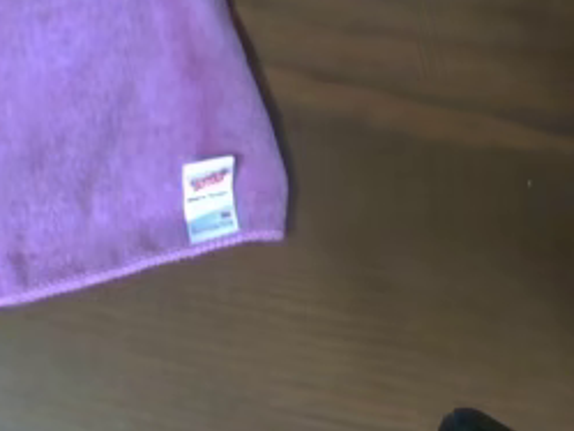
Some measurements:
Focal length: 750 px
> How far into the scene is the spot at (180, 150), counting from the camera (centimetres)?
31.5 centimetres.
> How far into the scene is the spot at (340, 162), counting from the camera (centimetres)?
32.7 centimetres.
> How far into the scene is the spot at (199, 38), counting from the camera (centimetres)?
32.6 centimetres.
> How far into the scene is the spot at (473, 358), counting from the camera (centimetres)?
31.6 centimetres.
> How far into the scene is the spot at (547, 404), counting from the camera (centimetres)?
31.6 centimetres.
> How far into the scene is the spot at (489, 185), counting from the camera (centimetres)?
33.4 centimetres.
